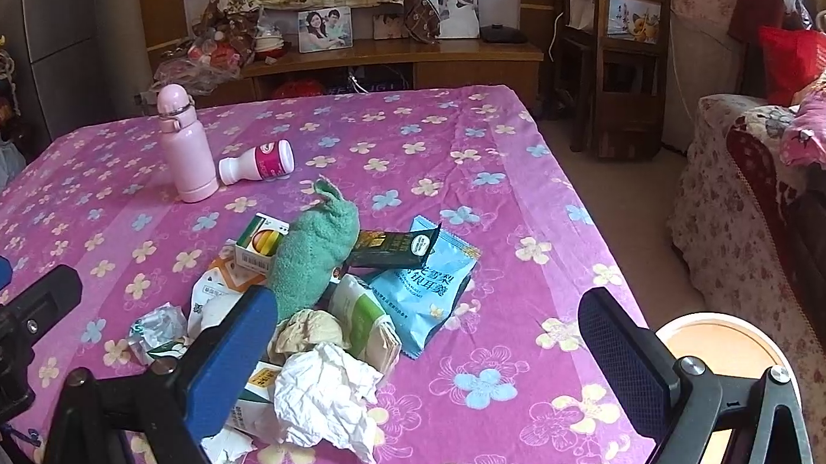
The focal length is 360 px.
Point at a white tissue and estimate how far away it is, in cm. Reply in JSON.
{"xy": [325, 389], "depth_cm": 18.4}
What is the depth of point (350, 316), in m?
0.26
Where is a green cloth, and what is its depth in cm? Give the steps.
Position in the image: (318, 242)
Edges: (283, 239), (334, 268)
Span in the image = sqrt((334 - 283)**2 + (268 - 239)**2) = 59 px
Physical span ~ 4.5 cm
Distance from the camera = focal length * physical span / span in the image = 360 * 4.5 / 59 = 27.5 cm
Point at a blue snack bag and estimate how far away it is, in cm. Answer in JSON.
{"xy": [420, 298], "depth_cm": 28.0}
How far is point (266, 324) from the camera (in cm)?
10.0
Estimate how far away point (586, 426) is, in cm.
19.5
